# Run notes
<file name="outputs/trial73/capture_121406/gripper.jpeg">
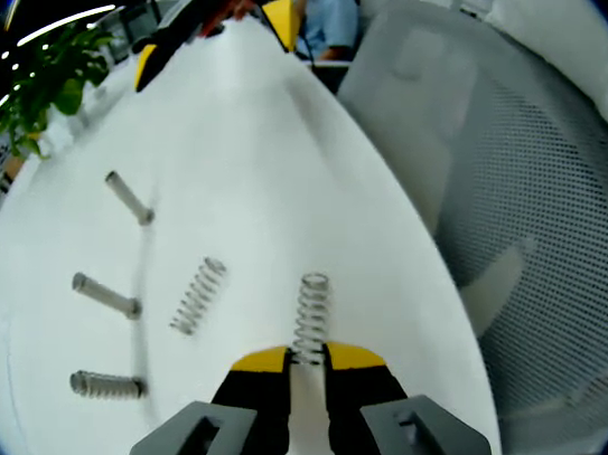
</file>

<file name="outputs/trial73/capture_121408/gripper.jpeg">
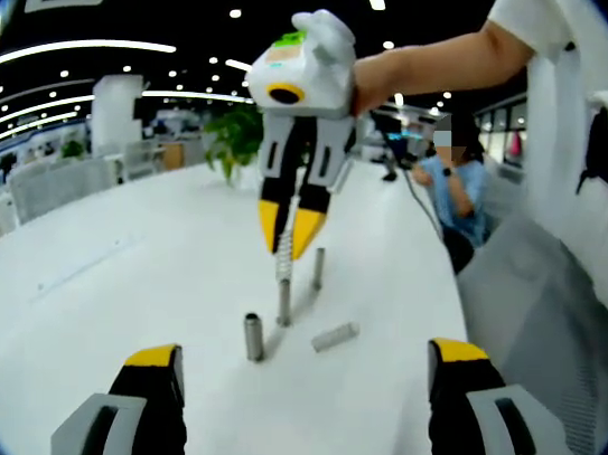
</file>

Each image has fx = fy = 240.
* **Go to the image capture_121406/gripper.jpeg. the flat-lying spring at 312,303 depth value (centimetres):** 13
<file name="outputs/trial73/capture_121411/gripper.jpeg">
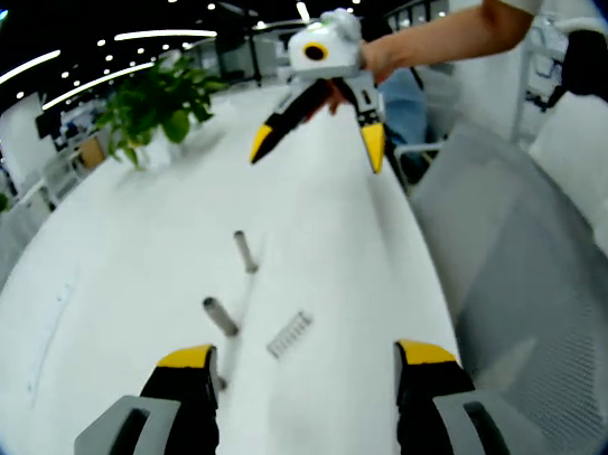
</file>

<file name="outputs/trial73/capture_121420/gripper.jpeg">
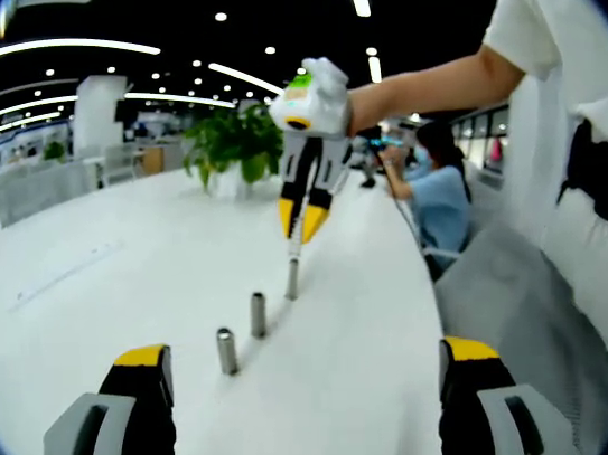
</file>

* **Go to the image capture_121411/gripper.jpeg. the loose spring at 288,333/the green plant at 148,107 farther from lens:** green plant
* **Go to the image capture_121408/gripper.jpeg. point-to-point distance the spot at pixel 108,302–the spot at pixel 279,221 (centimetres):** 26
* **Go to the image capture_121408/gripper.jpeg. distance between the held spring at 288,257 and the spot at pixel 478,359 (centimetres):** 17
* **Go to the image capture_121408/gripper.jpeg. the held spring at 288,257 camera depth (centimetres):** 21
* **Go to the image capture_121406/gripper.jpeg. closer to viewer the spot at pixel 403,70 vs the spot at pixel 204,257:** spot at pixel 204,257
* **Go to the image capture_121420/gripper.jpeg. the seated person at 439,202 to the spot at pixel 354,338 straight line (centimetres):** 90
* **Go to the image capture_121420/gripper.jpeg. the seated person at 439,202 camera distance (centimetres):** 93
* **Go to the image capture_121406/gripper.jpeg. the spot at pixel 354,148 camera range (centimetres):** 21
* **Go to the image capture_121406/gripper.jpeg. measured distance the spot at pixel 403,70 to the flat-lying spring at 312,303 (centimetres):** 23
